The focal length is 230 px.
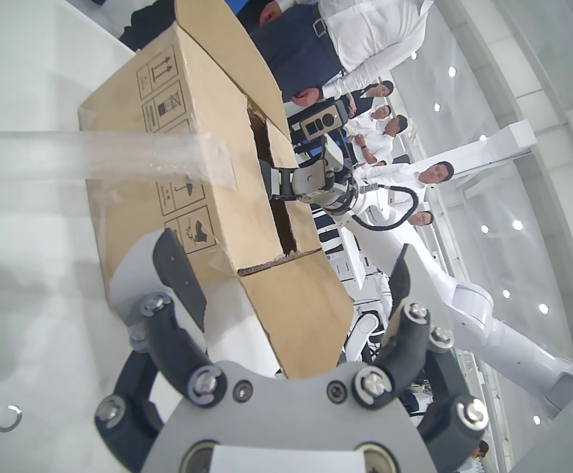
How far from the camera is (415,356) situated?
0.066m

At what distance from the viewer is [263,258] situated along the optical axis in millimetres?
216

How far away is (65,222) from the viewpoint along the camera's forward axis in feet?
0.687

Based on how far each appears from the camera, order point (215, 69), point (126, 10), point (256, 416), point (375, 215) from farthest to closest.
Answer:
point (126, 10)
point (375, 215)
point (215, 69)
point (256, 416)

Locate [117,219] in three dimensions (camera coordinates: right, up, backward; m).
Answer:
(-0.172, 0.018, -0.221)

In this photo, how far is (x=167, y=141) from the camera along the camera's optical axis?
0.595 feet

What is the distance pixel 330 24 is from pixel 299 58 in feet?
0.602

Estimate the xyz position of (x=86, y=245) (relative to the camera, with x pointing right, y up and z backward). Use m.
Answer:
(-0.207, -0.009, -0.222)

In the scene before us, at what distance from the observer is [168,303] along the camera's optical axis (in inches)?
3.01

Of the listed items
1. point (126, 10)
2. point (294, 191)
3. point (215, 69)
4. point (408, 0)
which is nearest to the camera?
point (215, 69)

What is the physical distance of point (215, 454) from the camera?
4.6 cm

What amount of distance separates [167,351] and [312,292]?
0.229m

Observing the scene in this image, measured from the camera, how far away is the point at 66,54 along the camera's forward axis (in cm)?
24.1

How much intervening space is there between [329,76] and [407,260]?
125.6 centimetres

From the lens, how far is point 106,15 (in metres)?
1.043

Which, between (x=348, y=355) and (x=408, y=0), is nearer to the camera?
(x=408, y=0)

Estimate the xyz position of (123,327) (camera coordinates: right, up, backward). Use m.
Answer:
(-0.175, -0.098, -0.232)

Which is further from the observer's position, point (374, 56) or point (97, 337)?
point (374, 56)

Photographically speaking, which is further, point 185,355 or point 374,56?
point 374,56

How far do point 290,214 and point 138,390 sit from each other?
28.4cm

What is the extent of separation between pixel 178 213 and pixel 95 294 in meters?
0.130

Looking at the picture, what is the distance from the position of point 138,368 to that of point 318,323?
0.673 feet

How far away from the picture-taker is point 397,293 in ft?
0.322
